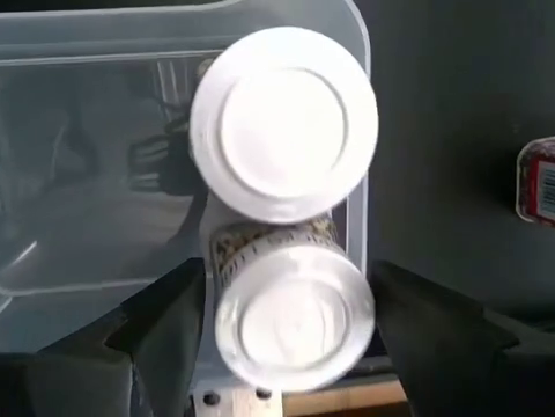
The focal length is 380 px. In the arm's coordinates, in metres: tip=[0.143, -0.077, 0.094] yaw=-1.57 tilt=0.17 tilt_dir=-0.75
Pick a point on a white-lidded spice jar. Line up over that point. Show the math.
White-lidded spice jar: at (285, 319)
Going straight down, the gripper lands at: (291, 273)
Gap right in the picture ≈ -0.005 m
Gap up in the picture ≈ -0.007 m
Picture right, in the arm's axes = (cos(yaw), sin(yaw)) = (cos(-1.57), sin(-1.57)) = (0.001, -1.000)
Picture up, in the arm's axes = (-sin(yaw), cos(yaw)) = (1.000, 0.001)
Move = gap right × picture right + gap up × picture up = -0.005 × (0.001, -1.000) + (-0.007) × (1.000, 0.001) = (-0.007, 0.005) m
New position = tip + move = (0.143, -0.077) + (-0.007, 0.005) = (0.136, -0.072) m
Distance to move = √((-0.007)² + 0.005²) = 0.009 m
Lined up before moving (within 0.02 m)? 0.009 < 0.02, so yes
